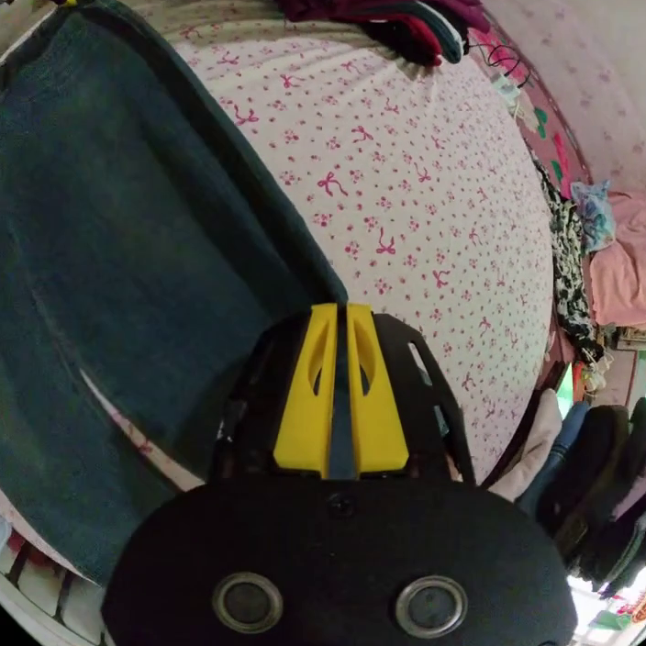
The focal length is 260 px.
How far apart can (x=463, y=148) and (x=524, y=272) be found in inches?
11.57

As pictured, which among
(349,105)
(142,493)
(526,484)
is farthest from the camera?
(526,484)

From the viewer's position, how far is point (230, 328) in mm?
245

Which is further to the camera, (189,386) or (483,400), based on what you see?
(483,400)

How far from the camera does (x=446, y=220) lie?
0.355m

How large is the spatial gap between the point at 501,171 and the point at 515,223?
0.128m

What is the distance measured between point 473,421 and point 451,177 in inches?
16.83

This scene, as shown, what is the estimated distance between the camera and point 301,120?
0.269 metres

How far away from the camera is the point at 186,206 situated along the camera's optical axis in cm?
22.3

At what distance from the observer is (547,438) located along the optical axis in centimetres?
39.9

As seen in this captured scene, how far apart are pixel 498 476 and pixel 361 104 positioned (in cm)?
76.1

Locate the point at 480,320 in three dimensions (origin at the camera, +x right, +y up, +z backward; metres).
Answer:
(0.266, 0.001, -0.384)

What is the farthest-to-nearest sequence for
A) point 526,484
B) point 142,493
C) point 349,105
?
point 526,484, point 349,105, point 142,493

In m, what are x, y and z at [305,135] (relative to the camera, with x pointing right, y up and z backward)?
(-0.026, 0.236, -0.272)

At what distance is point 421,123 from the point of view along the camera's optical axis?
0.341 m

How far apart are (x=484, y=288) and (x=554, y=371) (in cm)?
44.8

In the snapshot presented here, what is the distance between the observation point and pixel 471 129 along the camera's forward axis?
0.395 m

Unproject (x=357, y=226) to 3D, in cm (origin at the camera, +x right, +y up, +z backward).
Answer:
(4.2, 11.9, -30.0)

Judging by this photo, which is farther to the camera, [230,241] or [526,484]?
[526,484]

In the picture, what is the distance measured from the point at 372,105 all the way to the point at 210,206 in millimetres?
301

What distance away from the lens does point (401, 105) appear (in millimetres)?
326

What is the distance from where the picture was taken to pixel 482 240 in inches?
15.30

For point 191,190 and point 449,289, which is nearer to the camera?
point 191,190
